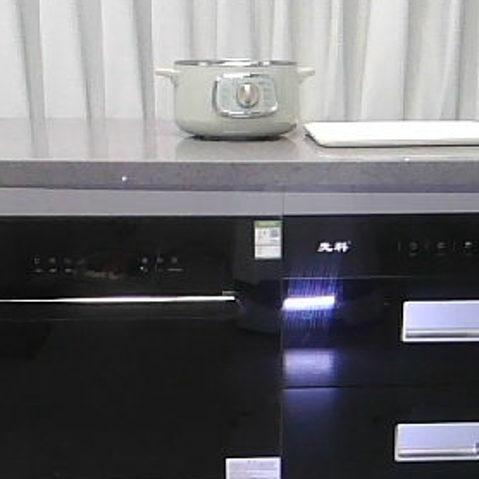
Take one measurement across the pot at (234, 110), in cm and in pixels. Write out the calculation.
True size ~ 13.7 cm
Edge pixels: (234, 59), (234, 138)
Apparent size = 138 - 59 = 79 px
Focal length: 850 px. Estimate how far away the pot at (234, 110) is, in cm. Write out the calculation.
Distance from the camera = focal length * true size / apparent size = 850 * 13.7 / 79 = 147.4 cm
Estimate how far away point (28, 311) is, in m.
1.42
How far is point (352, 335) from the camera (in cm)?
149.0
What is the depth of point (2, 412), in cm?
148.4
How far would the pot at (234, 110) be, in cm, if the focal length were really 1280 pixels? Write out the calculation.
Distance from the camera = focal length * true size / apparent size = 1280 * 13.7 / 79 = 222.0 cm
